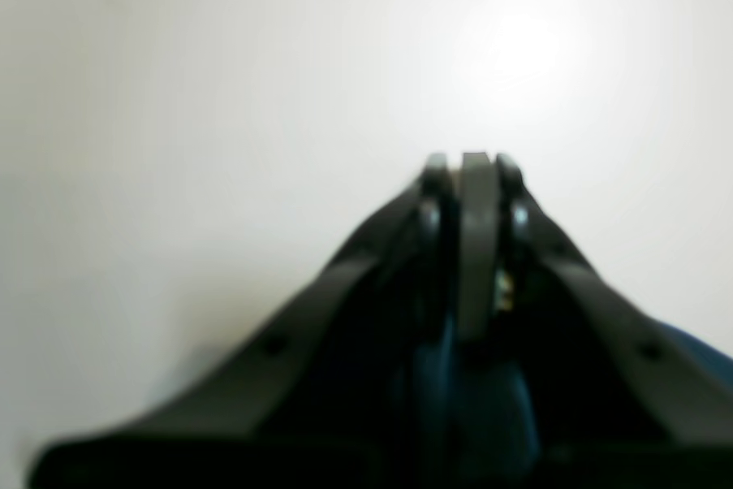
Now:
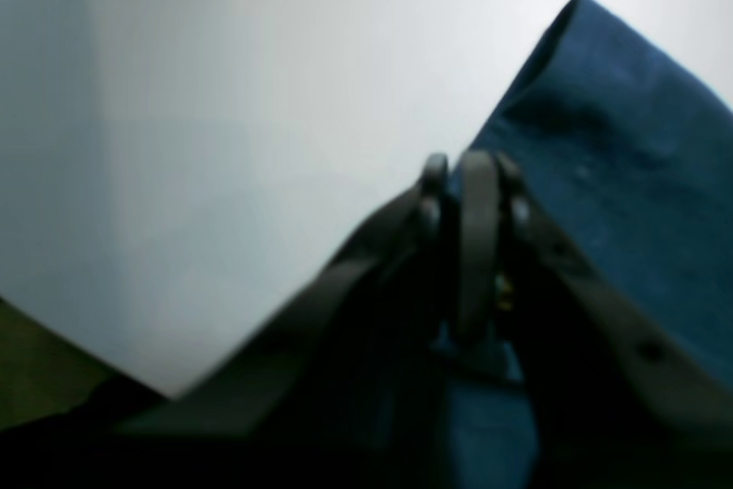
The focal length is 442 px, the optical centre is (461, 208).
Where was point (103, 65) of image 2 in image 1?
out of view
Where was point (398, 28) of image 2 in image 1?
[130, 334]
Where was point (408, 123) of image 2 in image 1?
hidden
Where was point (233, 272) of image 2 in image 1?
out of view
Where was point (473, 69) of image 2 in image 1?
hidden
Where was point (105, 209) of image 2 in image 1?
out of view
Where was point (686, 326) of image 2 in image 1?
out of view
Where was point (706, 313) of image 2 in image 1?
out of view
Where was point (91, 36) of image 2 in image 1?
out of view
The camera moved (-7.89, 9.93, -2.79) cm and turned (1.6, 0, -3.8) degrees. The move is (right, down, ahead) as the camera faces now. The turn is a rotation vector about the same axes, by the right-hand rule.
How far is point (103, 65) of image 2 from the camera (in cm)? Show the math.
Same point in image 1: out of view, so can't triangulate
Depth by eye ≈ 15.3 cm
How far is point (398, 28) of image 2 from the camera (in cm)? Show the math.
Same point in image 1: (130, 334)
Lens distortion: small
Without the rotation = (130, 334) rotated by (-1.6, 0, 3.8) degrees = (119, 325)
Parallax in y = 325 − 28 = 297 px
Pixels from centre = 325 − 208 = 117 px
Depth = (focal length × move down − pixels from centre × move ahead) / parallax = (442 × 9.93 − 117 × (-2.79)) / 297 = (4389.06 − (-326.43)) / 297 = 4715.49 / 297 = 15.9 cm
